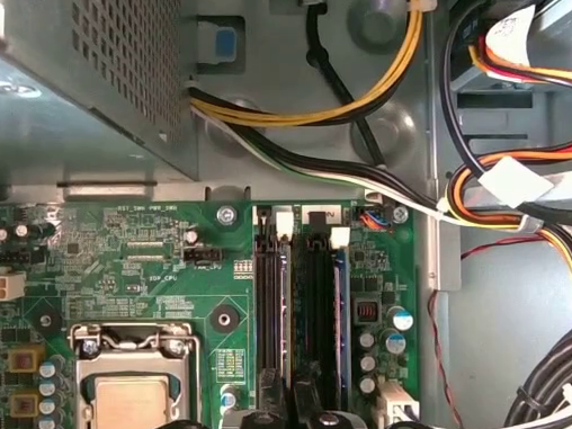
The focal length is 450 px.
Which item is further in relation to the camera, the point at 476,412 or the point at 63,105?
the point at 476,412

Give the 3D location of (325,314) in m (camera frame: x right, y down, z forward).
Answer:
(0.015, 0.038, 0.170)

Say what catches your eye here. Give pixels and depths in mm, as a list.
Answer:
- processor socket [131,393]: 177 mm

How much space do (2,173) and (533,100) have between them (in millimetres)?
218

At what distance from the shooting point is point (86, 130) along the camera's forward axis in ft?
0.275

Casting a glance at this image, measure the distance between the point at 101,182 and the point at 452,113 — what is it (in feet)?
0.453

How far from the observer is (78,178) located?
6.95 inches

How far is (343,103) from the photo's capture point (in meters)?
0.199

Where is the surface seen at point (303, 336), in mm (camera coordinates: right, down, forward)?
(6, 46, 170)

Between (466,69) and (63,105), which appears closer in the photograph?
(63,105)

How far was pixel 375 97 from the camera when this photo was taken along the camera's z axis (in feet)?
0.521

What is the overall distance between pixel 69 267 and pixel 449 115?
0.513 ft

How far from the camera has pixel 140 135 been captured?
0.103 metres

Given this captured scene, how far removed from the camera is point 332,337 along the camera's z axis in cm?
16.9

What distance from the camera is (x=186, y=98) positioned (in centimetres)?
16.5

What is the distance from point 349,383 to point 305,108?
0.380 ft

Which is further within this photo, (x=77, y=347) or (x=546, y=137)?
(x=546, y=137)

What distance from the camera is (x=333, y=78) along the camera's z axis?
0.652 feet
